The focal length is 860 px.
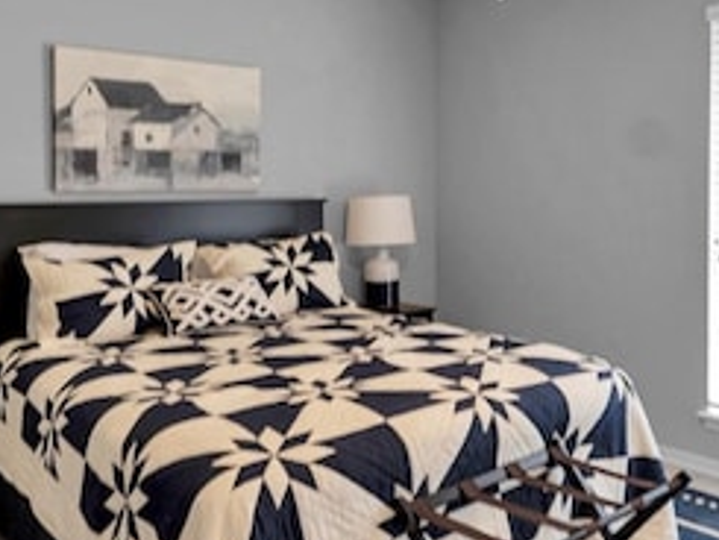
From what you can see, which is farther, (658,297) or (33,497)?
(658,297)

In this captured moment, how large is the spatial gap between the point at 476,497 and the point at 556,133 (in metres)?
2.61

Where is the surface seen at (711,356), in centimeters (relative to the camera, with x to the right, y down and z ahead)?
(159, 39, 366)

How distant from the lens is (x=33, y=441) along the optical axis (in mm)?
2954

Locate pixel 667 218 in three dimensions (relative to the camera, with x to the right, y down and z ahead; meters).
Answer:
(1.43, -0.24, 3.79)

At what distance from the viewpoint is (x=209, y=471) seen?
2049 mm

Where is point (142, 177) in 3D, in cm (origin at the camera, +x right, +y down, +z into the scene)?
(-94, -42, 412)

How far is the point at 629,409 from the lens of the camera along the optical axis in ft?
9.24

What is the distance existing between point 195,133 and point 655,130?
216 cm

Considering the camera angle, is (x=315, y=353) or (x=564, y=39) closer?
(x=315, y=353)

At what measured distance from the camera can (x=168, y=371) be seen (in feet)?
9.61

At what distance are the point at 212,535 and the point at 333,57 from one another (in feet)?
10.7

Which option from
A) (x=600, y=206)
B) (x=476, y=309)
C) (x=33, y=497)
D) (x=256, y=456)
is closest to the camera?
(x=256, y=456)

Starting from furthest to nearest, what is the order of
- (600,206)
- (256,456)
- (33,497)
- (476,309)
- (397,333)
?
(476,309) > (600,206) > (397,333) > (33,497) > (256,456)

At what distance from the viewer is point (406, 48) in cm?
499

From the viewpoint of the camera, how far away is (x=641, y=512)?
2.18 metres

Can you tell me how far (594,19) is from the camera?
4.09m

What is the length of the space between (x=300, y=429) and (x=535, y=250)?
2540mm

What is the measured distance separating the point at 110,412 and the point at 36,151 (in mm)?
1763

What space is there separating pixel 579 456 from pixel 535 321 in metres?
1.94

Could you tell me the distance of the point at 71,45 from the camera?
155 inches

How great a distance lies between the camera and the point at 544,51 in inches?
172
